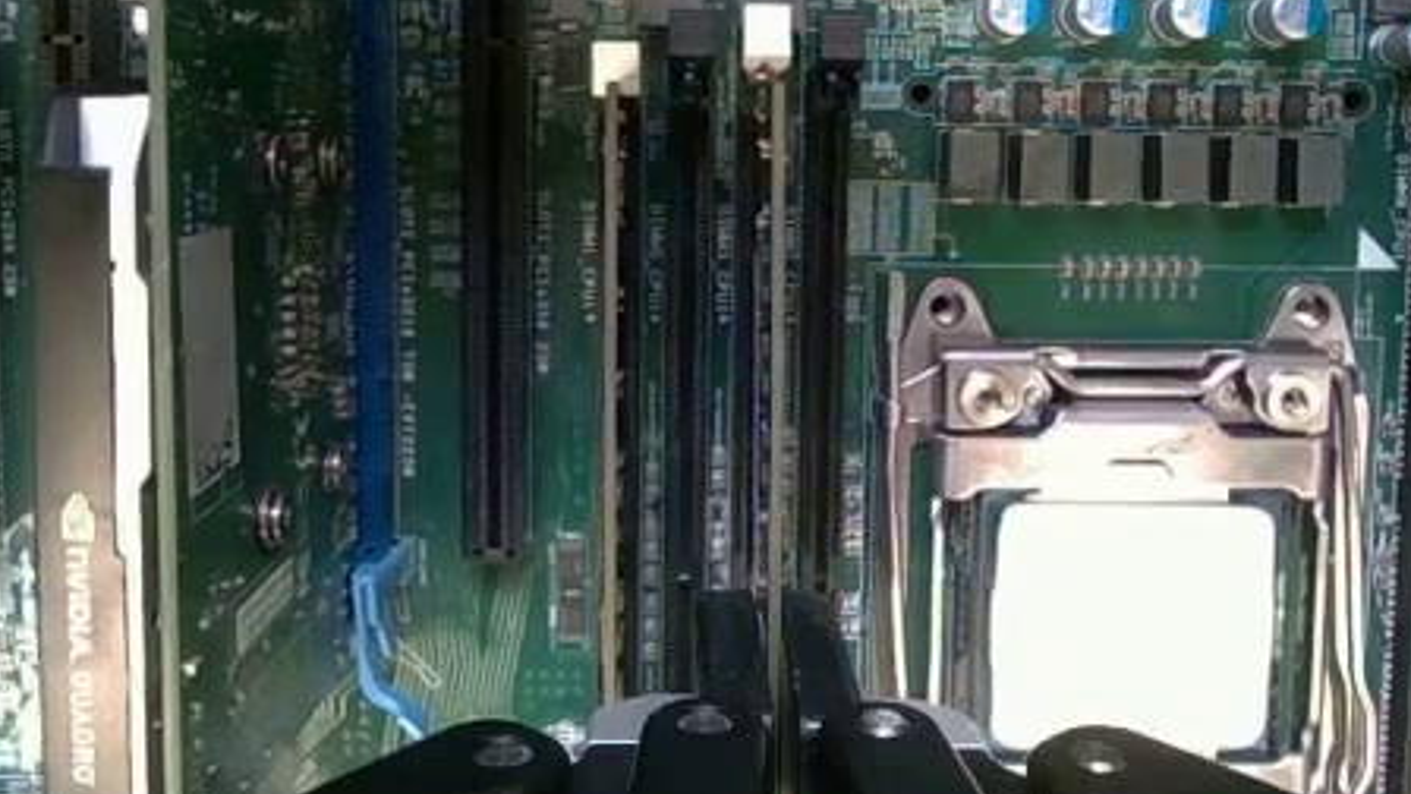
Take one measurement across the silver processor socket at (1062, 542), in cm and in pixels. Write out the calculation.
Real size ≈ 7.2 cm
Edge pixels: (891, 540), (1366, 548)
Size in pixels = √((1366 - 891)² + (548 - 540)²) = 475 px
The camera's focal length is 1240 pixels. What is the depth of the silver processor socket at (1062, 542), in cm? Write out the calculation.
Depth = focal length · real size / size in pixels = 1240 · 7.2 / 475 = 18.8 cm
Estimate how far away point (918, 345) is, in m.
0.187
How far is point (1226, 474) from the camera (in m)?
0.185
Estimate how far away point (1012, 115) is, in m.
0.186
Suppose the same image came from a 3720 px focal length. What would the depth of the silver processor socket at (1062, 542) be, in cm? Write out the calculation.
Depth = focal length · real size / size in pixels = 3720 · 7.2 / 475 = 56.4 cm
